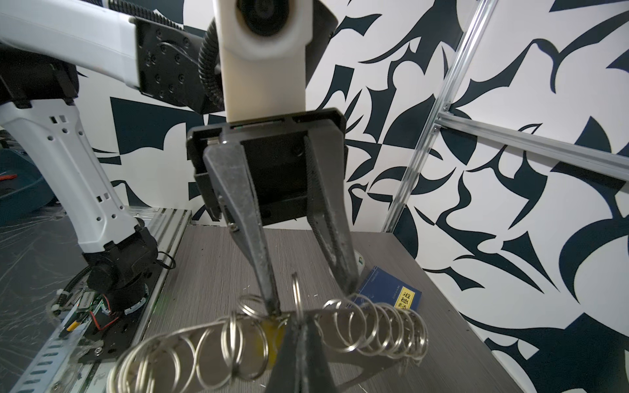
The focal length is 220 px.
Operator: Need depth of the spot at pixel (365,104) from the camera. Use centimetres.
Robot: 65.7 centimetres.
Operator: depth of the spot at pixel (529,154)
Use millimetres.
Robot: It's 481 millimetres away.
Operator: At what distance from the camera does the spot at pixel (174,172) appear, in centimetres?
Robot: 64.1 centimetres from the camera.
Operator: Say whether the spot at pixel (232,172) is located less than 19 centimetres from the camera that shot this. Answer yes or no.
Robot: Yes.
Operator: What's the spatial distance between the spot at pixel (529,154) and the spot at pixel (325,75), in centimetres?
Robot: About 50.4 centimetres.
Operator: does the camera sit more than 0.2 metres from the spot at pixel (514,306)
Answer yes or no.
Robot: Yes.
